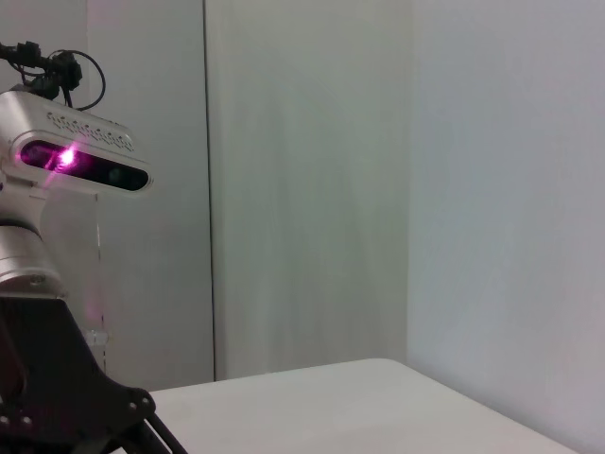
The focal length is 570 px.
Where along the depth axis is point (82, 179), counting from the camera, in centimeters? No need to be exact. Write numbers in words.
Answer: Thirty-three centimetres
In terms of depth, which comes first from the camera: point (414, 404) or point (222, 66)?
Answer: Point (414, 404)
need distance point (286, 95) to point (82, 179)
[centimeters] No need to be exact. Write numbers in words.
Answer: Ninety-three centimetres
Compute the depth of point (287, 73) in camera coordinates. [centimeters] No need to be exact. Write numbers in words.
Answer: One hundred twenty-one centimetres
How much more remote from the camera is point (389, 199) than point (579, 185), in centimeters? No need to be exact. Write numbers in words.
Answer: Forty-one centimetres
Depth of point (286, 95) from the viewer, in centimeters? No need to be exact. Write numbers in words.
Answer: One hundred twenty-two centimetres
